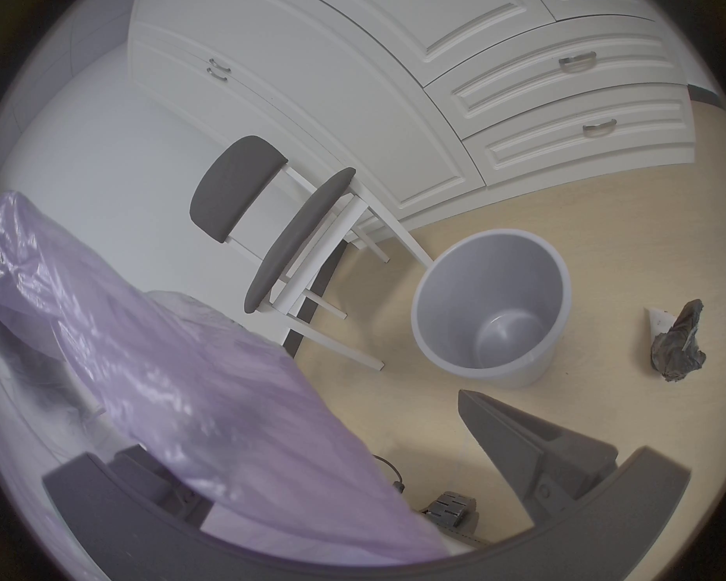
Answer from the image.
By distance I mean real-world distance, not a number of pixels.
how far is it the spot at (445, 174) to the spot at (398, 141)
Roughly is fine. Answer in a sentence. Measured in 3D, the distance from the spot at (445, 174) to the spot at (398, 141) is 189 millimetres.
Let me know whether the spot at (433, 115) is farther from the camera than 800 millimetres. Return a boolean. false
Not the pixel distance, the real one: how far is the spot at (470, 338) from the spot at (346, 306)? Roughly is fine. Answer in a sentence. The distance separating the spot at (470, 338) and the spot at (346, 306) is roughly 650 millimetres.
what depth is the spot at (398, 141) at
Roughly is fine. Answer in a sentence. The estimated depth of the spot at (398, 141) from the camera is 554 millimetres.
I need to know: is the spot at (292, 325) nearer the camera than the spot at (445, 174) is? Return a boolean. true
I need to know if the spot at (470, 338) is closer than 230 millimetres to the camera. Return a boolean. false
